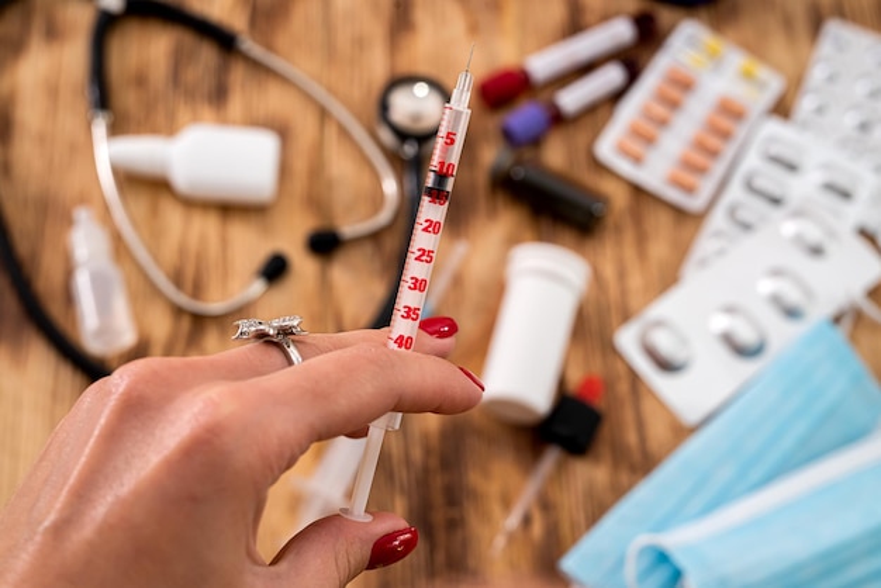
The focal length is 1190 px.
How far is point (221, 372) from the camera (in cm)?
36.4
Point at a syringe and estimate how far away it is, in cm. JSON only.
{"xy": [417, 270], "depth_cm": 39.1}
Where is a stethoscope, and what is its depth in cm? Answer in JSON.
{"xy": [410, 144], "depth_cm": 54.6}
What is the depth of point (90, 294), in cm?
51.6
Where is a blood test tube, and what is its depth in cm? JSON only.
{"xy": [567, 56], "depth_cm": 59.2}
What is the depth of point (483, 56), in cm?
59.4
